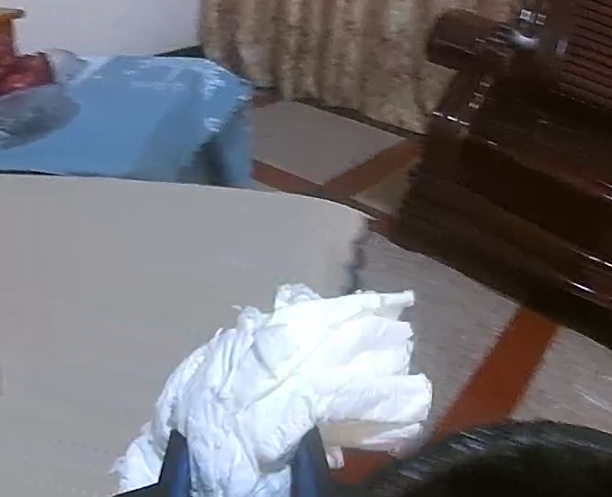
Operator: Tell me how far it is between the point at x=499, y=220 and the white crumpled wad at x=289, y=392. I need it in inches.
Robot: 49.9 inches
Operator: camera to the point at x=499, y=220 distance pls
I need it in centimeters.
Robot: 128.7 centimeters
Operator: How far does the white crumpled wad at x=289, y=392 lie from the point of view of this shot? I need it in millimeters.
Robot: 113 millimeters
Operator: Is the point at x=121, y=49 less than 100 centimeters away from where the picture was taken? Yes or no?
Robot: no
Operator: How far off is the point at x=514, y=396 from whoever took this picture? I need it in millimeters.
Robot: 1074 millimeters
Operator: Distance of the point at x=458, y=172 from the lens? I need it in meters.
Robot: 1.330 meters
